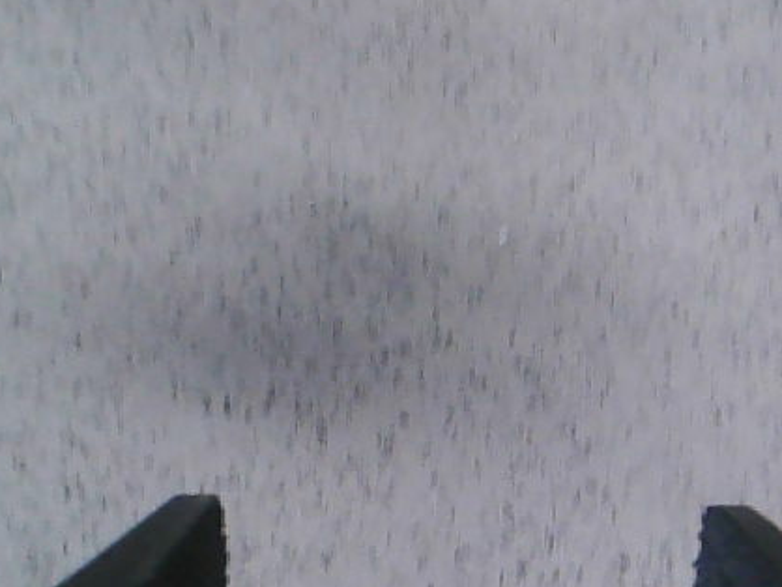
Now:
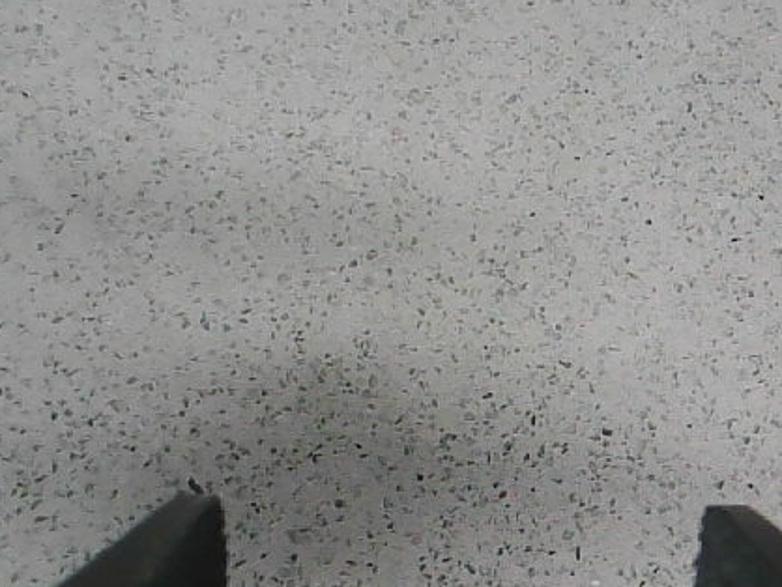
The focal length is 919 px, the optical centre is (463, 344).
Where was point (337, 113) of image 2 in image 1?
[383, 182]
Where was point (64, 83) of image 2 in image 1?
[99, 120]
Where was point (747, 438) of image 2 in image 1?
out of view
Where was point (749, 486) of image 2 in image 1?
out of view
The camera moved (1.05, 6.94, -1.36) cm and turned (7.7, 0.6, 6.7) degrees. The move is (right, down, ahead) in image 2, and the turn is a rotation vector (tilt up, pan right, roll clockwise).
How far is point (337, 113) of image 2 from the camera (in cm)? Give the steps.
In image 1: (383, 182)
Lens distortion: small
Without the rotation = (383, 182) rotated by (-7.7, -0.6, -6.7) degrees = (363, 318)
Disparity in y = 318 − 113 = 205 px
Pixels from centre = 318 − 344 = -26 px
Depth = (focal length × move down − pixels from centre × move ahead) / disparity = (919 × 6.94 − (-26) × (-1.36)) / 205 = (6377.86 − 35.36) / 205 = 6342.5 / 205 = 30.9 cm
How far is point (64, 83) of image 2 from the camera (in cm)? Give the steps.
In image 1: (99, 120)
Lens distortion: small
Without the rotation = (99, 120) rotated by (-7.7, -0.6, -6.7) degrees = (79, 290)
Disparity in y = 290 − 83 = 207 px
Pixels from centre = 290 − 344 = -54 px
Depth = (focal length × move down − pixels from centre × move ahead) / disparity = (919 × 6.94 − (-54) × (-1.36)) / 207 = (6377.86 − 73.44) / 207 = 6304.42 / 207 = 30.5 cm
